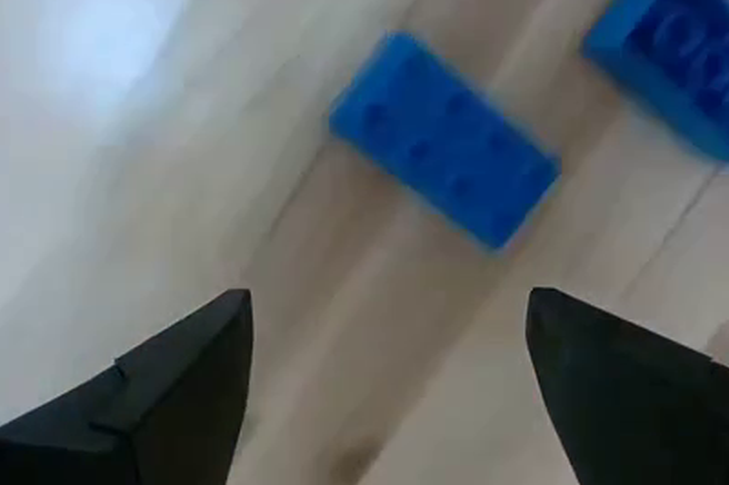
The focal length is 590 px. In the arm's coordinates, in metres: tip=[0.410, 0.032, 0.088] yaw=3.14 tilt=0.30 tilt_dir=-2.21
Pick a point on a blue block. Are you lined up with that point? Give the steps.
Blue block: at (411, 117)
Going straight down, the gripper lands at: (323, 250)
Error right in the picture ≈ 0.022 m
Error up in the picture ≈ 0.040 m
Picture right, in the arm's axes = (cos(yaw), sin(yaw)) = (cos(3.14), sin(3.14)) = (-1.000, 0.002)
Picture up, in the arm's axes = (-sin(yaw), cos(yaw)) = (-0.002, -1.000)
Move = error right * picture right + error up * picture up = 0.022 * (-1.000, 0.002) + 0.040 * (-0.002, -1.000) = (-0.022, -0.040) m
Goal = tip + move = (0.410, 0.032) + (-0.022, -0.040) = (0.388, -0.008) m
Distance to move = sqrt((-0.022)^2 + (-0.040)^2) = 0.046 m
Lined up (within 0.02 m)? 0.046 >= 0.02, so no
